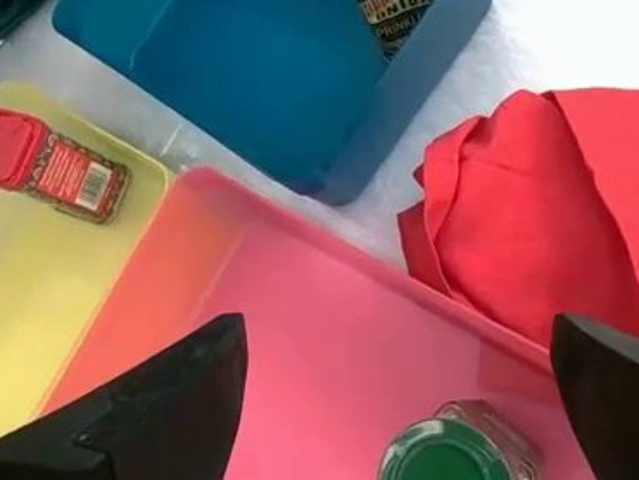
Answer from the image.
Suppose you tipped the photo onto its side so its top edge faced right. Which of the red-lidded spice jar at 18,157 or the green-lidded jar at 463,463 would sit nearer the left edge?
the green-lidded jar
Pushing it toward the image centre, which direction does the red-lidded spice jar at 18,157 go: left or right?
right
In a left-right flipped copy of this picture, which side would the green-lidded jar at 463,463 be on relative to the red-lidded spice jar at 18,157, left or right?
left
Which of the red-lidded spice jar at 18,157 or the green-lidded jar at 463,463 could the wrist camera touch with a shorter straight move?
the green-lidded jar
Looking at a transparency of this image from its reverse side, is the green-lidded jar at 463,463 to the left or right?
left
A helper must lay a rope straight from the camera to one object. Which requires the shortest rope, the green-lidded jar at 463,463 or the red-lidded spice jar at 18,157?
the green-lidded jar
